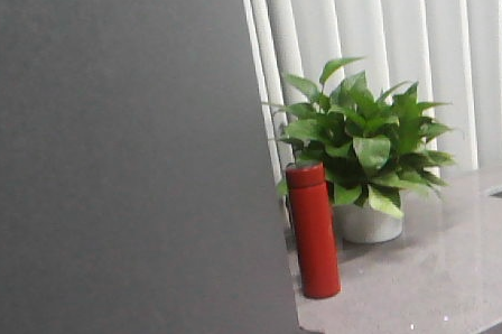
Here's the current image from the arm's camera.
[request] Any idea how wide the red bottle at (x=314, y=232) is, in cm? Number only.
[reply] 6.8
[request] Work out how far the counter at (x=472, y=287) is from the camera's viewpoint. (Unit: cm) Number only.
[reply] 92.7
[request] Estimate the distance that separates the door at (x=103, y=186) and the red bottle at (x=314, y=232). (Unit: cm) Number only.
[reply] 57.8
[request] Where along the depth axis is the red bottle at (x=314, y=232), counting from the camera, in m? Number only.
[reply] 0.959
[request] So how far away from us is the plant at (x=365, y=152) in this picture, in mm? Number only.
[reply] 1072
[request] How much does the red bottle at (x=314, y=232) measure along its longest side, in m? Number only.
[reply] 0.241
